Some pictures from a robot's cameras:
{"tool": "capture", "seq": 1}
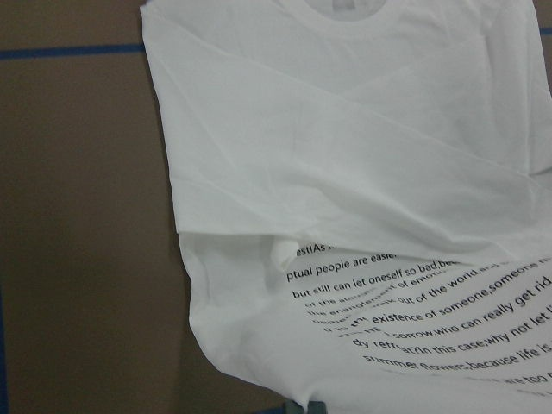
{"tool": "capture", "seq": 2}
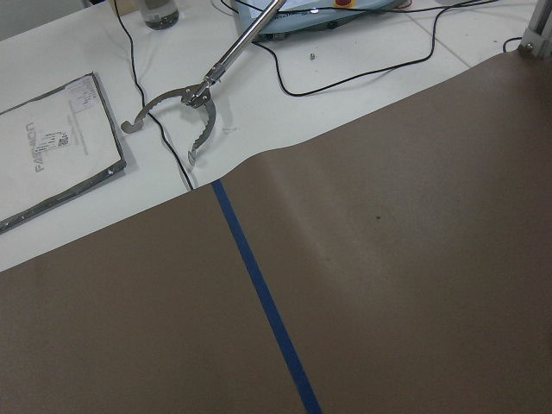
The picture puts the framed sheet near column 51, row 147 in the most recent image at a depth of 63.4 centimeters.
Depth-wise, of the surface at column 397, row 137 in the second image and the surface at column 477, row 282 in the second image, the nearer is the surface at column 477, row 282 in the second image.
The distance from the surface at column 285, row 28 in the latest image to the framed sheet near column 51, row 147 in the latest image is 42.4 centimeters.
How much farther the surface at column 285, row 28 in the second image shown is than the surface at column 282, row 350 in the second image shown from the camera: 35.9 centimeters.
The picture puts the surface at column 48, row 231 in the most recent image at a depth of 54.5 centimeters.
